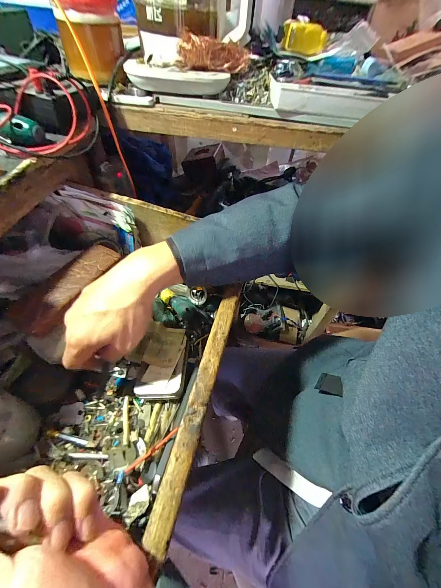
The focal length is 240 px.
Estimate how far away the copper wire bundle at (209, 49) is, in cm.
39.3
